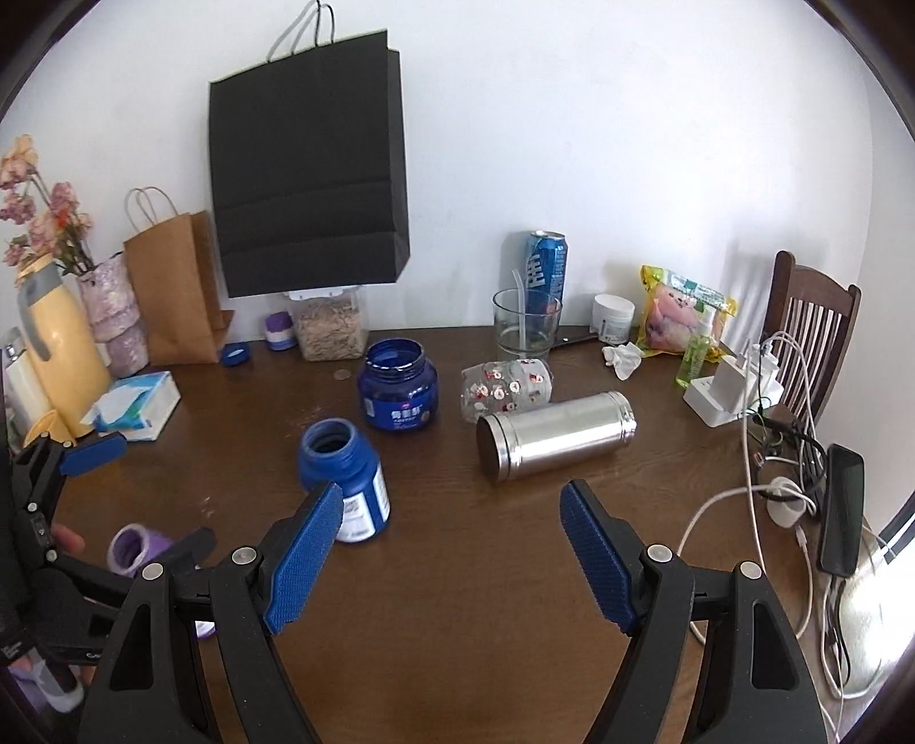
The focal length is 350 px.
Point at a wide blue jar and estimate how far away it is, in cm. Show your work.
Location: (399, 392)
Edge pixels: (398, 338), (398, 431)
Apparent size = 431 - 338 = 93 px
Physical size ~ 10.0 cm
Depth = focal length * physical size / apparent size = 350 * 10.0 / 93 = 37.6 cm
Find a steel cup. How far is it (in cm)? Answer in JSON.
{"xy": [555, 435], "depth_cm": 30.7}
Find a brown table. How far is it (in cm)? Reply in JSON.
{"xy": [458, 600], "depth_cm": 23.2}
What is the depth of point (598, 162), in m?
0.428
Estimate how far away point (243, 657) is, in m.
0.041
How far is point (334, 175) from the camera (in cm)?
33.1
